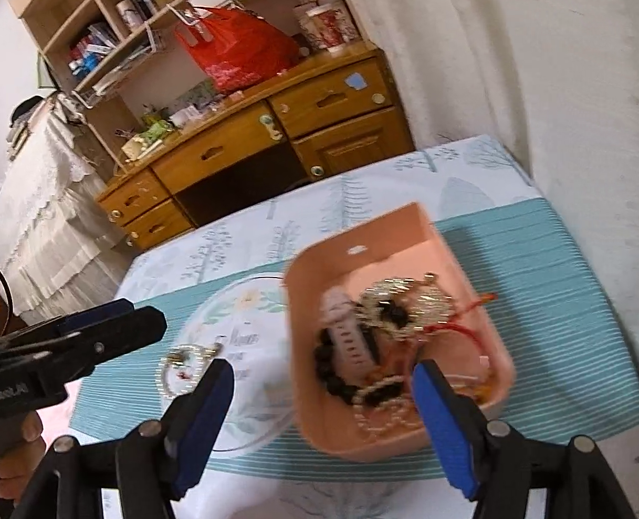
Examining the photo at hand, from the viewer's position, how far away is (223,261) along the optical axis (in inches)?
16.46

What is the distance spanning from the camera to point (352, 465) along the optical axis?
183 millimetres

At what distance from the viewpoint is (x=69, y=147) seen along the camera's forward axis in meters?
1.030

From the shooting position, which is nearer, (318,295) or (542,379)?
(542,379)

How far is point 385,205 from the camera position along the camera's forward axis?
0.354 meters

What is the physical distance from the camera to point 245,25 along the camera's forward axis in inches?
32.10

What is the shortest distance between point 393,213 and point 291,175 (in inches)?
47.41

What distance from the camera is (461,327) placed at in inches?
7.93

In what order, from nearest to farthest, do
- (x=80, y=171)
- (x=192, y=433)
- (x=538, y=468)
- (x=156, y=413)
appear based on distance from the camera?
(x=538, y=468) → (x=192, y=433) → (x=156, y=413) → (x=80, y=171)

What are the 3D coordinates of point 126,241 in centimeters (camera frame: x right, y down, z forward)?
(-88.9, -9.6, 128.8)

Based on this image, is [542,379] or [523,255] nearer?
[542,379]

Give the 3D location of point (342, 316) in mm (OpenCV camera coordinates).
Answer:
(14, 36, 201)

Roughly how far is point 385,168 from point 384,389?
0.296m

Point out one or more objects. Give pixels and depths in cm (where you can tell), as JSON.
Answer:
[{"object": "pearl bracelet", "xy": [179, 368]}, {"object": "red corded bangle", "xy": [448, 331]}, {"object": "pink tray", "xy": [364, 232], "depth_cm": 27.4}, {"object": "red bag", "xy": [238, 49], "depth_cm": 83.6}, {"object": "pearl strand", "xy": [360, 417]}, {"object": "wooden desk", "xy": [269, 138], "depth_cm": 93.4}]

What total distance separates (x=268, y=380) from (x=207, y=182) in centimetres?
117.8

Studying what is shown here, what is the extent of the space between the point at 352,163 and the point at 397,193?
0.662 metres

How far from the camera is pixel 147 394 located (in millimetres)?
308

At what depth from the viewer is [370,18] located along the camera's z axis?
65.8 centimetres
